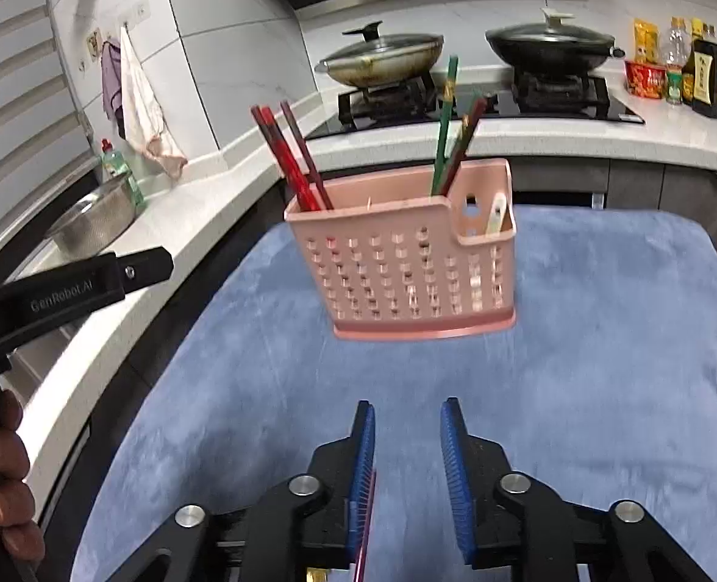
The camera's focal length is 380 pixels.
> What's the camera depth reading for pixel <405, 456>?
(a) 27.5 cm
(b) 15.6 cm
(a)
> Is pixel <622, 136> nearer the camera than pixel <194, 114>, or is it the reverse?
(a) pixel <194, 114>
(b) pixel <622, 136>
(b)
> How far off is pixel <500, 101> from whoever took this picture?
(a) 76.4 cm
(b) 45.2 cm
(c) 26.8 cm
(a)
